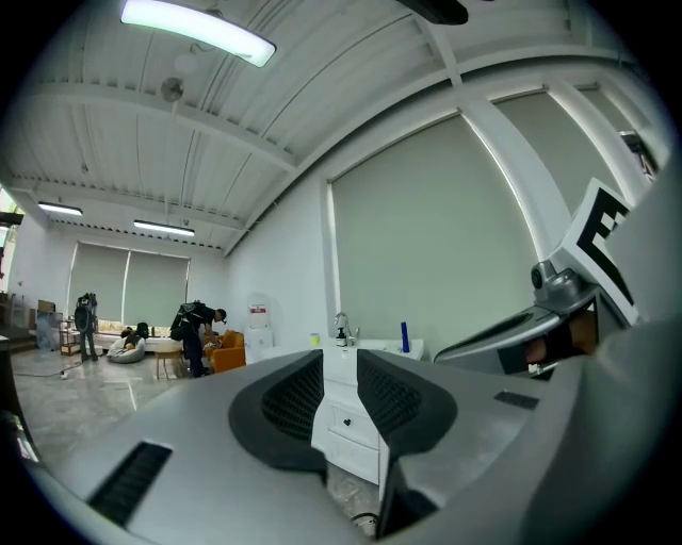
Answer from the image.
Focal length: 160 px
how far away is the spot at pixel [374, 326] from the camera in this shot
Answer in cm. 126.0
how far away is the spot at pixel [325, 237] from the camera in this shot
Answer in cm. 158.0
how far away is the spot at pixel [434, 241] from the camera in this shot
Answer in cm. 102.9
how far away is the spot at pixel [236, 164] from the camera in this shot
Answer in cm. 161.4
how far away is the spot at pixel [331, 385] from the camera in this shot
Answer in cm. 67.1
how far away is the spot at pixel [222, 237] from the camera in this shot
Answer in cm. 341.4
